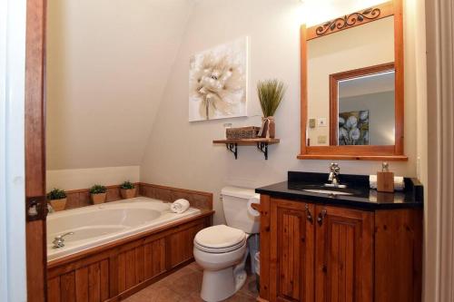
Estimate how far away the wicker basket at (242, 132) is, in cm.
209.2
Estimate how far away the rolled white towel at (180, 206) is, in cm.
252.9
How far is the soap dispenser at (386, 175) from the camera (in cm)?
141.7
